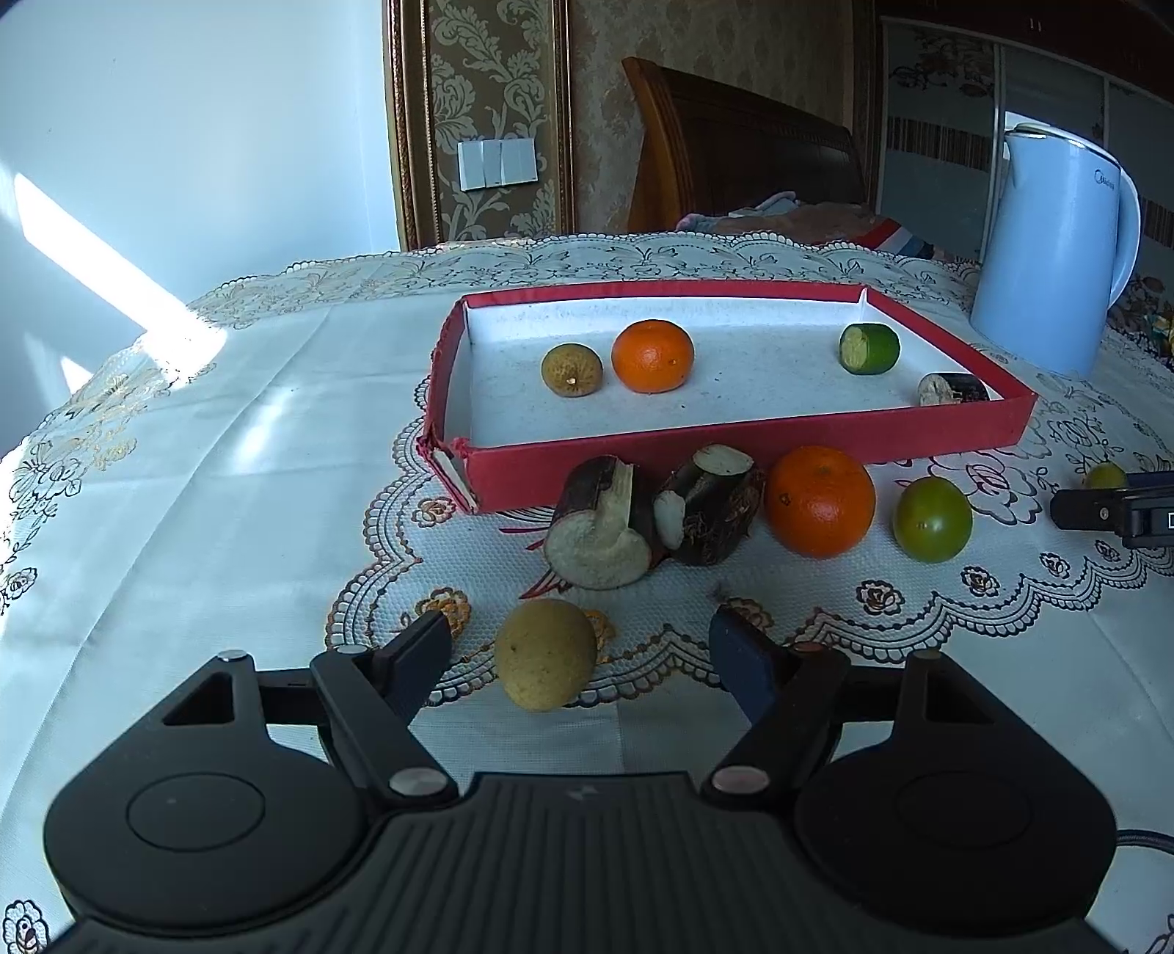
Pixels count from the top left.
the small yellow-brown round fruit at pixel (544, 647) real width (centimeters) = 2.8
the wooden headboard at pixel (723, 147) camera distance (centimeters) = 123.6
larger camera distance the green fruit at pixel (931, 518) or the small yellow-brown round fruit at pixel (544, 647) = green fruit
